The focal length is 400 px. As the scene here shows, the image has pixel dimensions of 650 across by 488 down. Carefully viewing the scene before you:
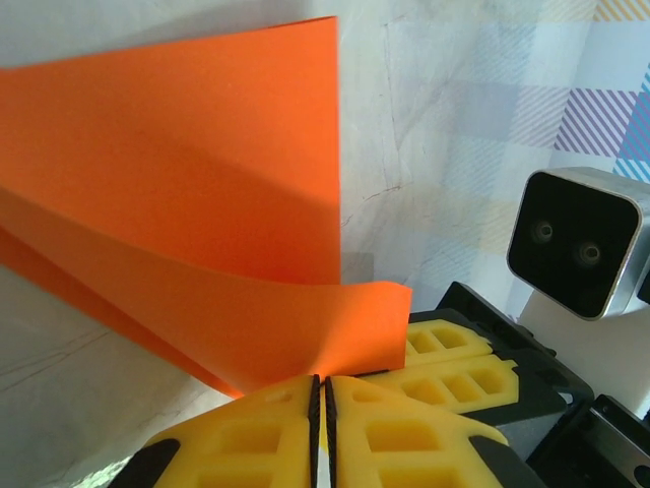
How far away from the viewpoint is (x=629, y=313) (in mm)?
126

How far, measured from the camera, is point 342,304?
93 mm

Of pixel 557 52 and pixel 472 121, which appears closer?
pixel 472 121

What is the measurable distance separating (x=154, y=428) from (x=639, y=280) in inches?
5.48

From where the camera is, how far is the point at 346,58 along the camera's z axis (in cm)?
10.5

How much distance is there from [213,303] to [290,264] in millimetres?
29

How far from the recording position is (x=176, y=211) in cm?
7.2

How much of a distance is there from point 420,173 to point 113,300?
0.442 feet

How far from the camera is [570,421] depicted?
128mm

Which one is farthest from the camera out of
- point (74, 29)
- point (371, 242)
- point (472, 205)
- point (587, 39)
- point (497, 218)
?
point (587, 39)

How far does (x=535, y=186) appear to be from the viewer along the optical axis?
0.14m

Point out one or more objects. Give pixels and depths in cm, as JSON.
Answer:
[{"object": "orange sheet", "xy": [173, 173], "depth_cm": 6.9}]

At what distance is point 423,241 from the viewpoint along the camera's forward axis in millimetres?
195

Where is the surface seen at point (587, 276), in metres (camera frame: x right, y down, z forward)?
(0.085, 0.010, 0.126)

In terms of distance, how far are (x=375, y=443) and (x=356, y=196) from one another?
3.06 inches

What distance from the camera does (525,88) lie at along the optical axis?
29.2 centimetres

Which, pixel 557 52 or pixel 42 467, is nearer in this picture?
pixel 42 467

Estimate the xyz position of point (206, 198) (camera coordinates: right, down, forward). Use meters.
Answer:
(-0.021, -0.009, 0.076)
